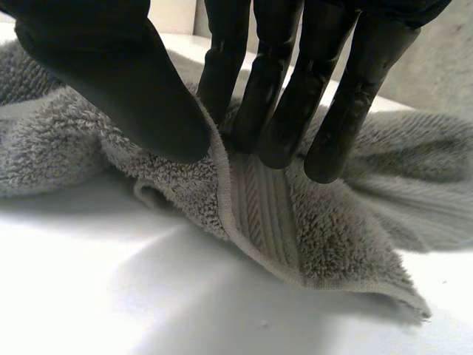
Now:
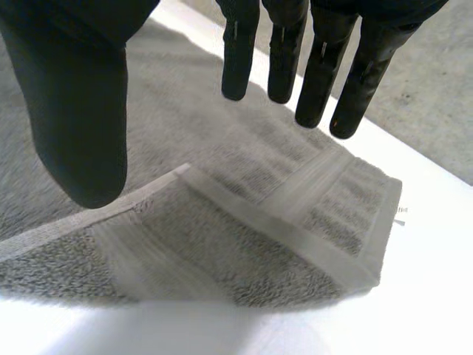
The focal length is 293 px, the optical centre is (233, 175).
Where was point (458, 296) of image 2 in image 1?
out of view
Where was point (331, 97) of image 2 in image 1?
[407, 106]
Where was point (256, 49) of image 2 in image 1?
hidden
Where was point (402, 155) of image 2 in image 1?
out of view
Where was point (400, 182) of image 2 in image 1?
out of view
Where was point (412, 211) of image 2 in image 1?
out of view
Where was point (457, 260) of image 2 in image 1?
out of view
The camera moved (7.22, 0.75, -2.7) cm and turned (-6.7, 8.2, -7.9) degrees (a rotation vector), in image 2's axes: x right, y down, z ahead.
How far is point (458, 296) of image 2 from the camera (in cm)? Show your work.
Match in image 1: out of view, so can't triangulate
Depth ≈ 26.4 cm
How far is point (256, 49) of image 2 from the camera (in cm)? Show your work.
Match in image 1: hidden, so can't triangulate
Depth ≈ 71.9 cm
